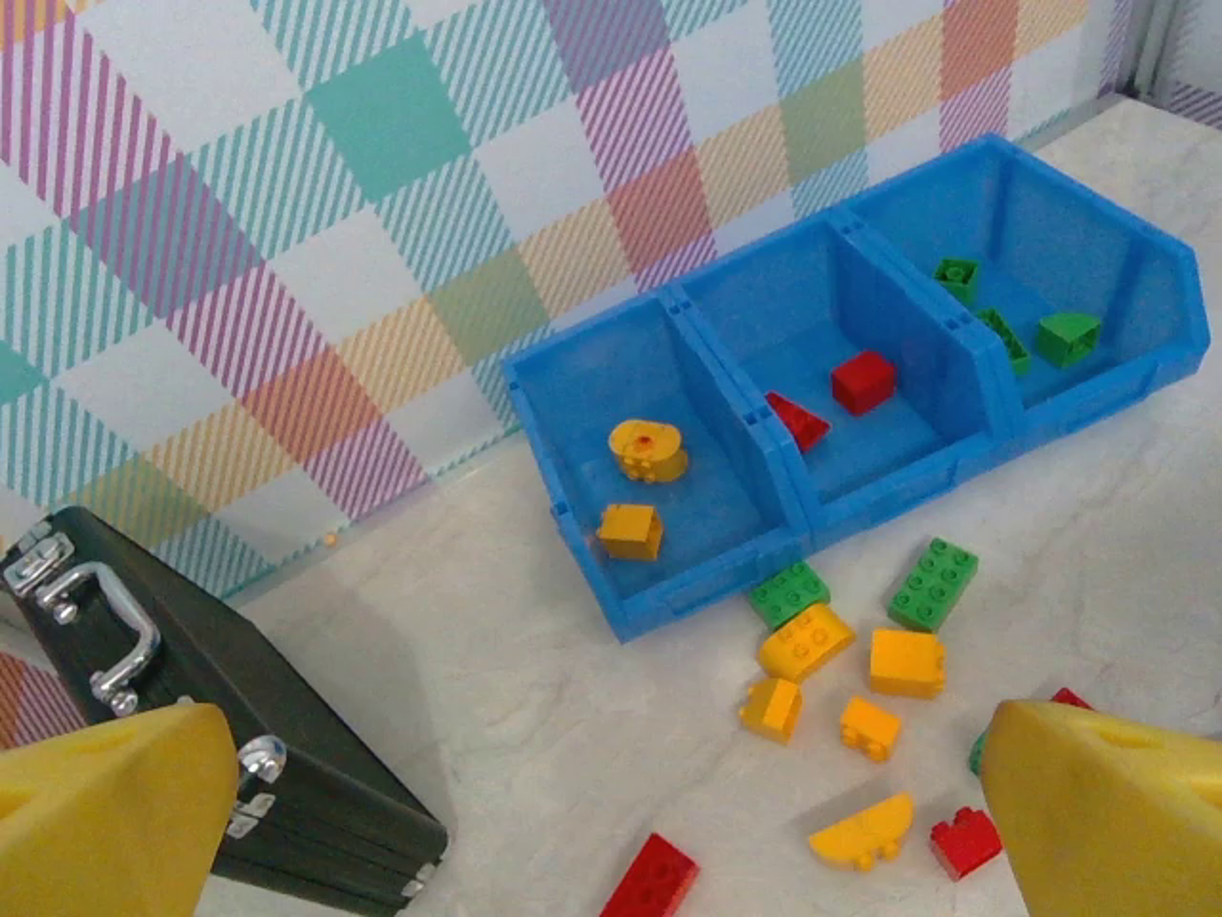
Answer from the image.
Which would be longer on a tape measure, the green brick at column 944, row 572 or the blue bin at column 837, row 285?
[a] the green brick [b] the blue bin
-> b
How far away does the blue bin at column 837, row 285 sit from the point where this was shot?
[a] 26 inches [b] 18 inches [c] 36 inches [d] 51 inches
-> a
